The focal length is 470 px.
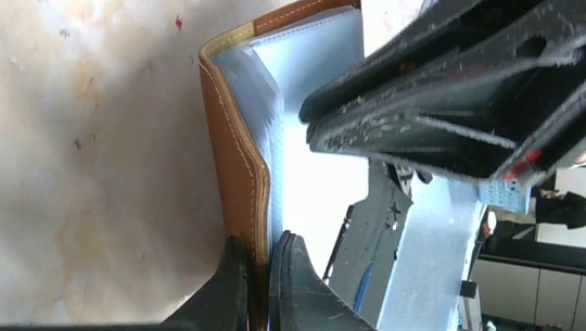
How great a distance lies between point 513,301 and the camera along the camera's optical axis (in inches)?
173.22

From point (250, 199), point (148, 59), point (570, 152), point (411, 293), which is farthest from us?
point (411, 293)

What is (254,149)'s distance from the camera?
11.1cm

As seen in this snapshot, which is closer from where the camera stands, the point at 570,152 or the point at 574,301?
the point at 570,152

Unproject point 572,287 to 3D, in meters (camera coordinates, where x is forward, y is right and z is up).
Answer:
(4.191, 2.462, -1.076)

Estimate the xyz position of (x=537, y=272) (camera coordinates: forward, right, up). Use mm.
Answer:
(4299, 2212, -976)

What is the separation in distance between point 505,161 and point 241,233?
123 mm

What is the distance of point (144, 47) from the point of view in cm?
16.0

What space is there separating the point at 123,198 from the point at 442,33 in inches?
5.11

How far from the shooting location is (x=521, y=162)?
0.196 meters

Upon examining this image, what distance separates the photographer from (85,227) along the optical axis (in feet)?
0.468

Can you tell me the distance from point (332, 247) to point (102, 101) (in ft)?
0.694

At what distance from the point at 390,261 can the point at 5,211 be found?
35.6 cm

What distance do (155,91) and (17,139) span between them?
0.178 feet

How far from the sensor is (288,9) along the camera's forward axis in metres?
0.182

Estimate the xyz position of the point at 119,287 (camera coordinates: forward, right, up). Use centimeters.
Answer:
(15.7, -6.0, -4.2)

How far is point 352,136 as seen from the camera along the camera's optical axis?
18.4 centimetres

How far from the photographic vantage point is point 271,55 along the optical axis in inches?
7.05

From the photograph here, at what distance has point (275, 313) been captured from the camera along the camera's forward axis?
0.089 metres

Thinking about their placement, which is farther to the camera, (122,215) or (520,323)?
(520,323)

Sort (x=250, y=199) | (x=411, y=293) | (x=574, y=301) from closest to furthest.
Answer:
(x=250, y=199), (x=411, y=293), (x=574, y=301)

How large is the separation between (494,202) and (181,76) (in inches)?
32.70

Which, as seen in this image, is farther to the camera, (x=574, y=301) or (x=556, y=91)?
(x=574, y=301)
